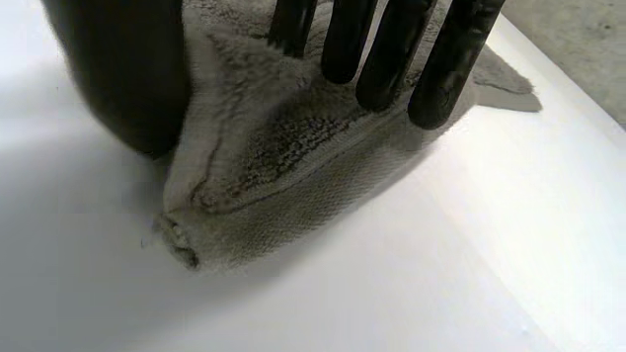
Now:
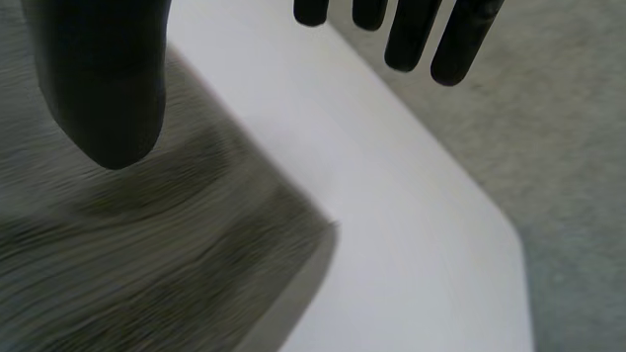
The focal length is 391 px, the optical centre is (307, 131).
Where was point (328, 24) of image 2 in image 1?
[536, 46]
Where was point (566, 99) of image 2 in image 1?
out of view
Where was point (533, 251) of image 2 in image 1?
out of view
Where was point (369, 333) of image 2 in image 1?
out of view
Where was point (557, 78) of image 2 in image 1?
out of view
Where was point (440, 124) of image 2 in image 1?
out of view
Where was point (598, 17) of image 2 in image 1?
out of view
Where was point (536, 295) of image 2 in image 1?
out of view
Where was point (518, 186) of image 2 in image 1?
out of view
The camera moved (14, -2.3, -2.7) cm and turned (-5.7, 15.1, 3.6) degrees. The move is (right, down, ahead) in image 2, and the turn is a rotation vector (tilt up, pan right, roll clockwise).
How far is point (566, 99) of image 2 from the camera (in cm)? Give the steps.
Match in image 1: out of view, so can't triangulate
Estimated depth ≈ 57.2 cm
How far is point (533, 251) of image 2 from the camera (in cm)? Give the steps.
Match in image 1: out of view, so can't triangulate
Estimated depth ≈ 66.3 cm
